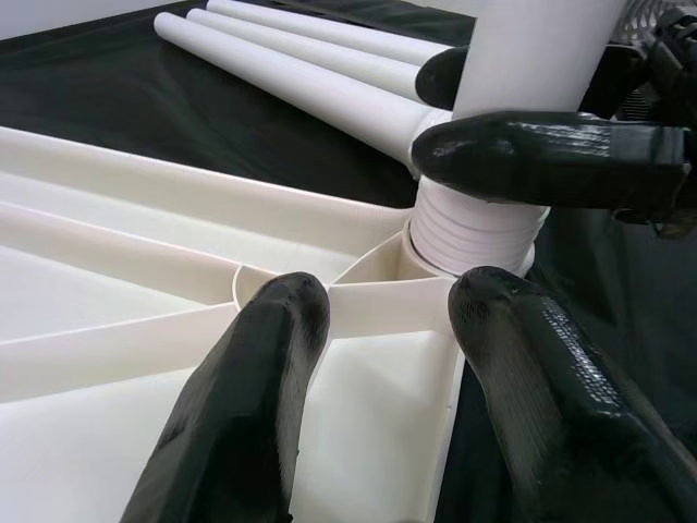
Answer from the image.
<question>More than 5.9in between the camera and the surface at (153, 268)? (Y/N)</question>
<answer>Y.</answer>
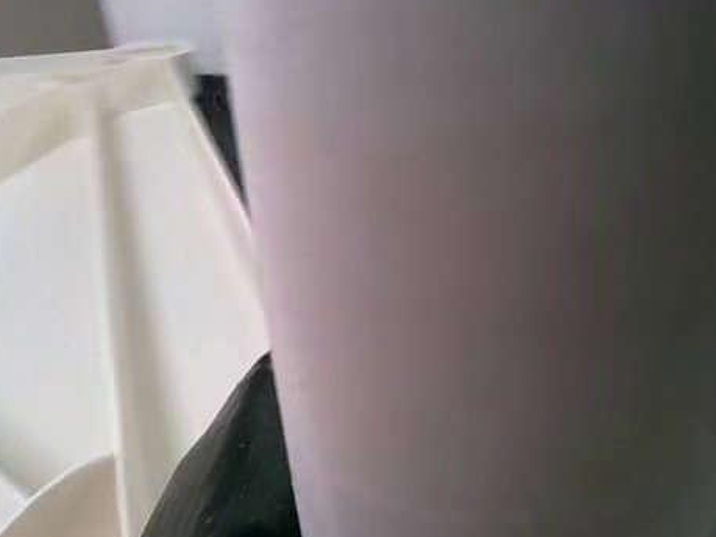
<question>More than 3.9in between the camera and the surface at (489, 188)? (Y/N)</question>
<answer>N.</answer>
